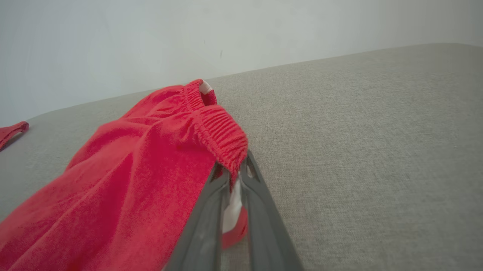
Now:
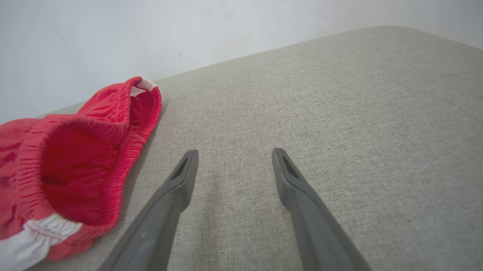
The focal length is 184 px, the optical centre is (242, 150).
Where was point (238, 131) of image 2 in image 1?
[308, 161]
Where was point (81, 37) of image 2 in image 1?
[125, 29]
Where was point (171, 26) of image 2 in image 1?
[215, 24]
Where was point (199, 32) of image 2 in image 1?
[243, 33]
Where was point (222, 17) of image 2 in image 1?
[270, 18]
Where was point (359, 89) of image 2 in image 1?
[448, 125]
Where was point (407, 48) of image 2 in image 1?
out of view
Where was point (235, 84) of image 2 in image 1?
[293, 98]
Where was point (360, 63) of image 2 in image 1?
[440, 90]
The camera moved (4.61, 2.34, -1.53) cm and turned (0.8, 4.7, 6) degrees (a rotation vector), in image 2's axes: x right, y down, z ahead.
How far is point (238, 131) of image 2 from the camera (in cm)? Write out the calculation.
In image 1: (308, 161)
Lens distortion: small
With the camera's turn undone = (308, 161) rotated by (-0.8, -4.7, -6) degrees = (292, 157)
Parallax in x = 292 - 238 = 54 px
Pixels from centre = 292 - 242 = 50 px
Depth = (focal length * move right - pixels from centre * move ahead) / parallax = (184 * 4.61 - 50 * (-1.53)) / 54 = (848.24 - (-76.5)) / 54 = 924.74 / 54 = 17.1 cm
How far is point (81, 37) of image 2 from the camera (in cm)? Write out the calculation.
In image 1: (125, 29)
Lens distortion: too large to triangulate
Depth ~ 45.5 cm
